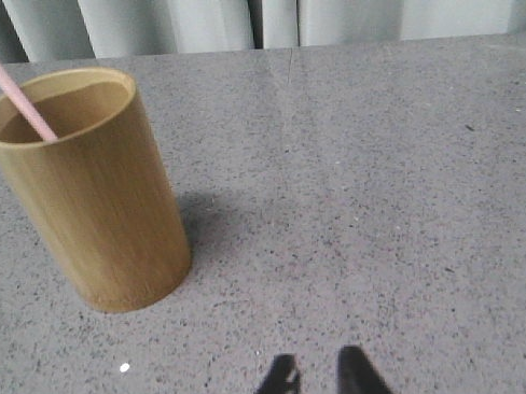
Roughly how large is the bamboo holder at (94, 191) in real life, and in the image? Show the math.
True span ≈ 14.7 cm
Edges: (39, 76), (164, 295)
Apparent span = sqrt((164 - 39)^2 + (295 - 76)^2) = 252 px
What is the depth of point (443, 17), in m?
0.617
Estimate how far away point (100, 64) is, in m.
0.615
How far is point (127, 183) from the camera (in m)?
0.287
